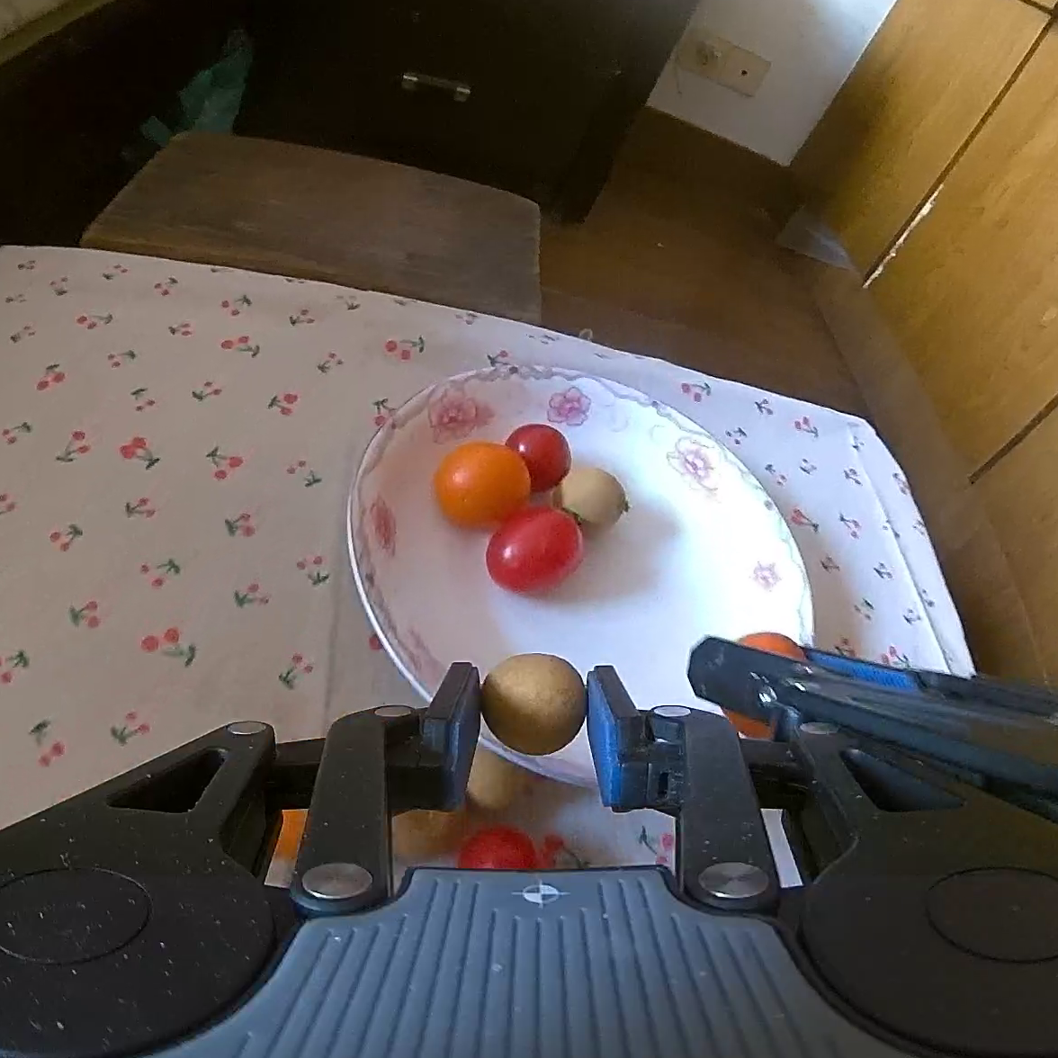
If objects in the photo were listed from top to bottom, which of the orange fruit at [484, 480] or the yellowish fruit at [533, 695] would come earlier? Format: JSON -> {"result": "the orange fruit"}
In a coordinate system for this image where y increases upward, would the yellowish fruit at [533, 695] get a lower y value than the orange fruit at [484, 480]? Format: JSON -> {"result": "yes"}
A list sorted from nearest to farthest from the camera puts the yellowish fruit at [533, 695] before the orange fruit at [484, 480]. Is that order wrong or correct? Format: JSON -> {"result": "correct"}
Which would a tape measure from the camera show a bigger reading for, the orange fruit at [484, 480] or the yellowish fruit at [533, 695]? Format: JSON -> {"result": "the orange fruit"}
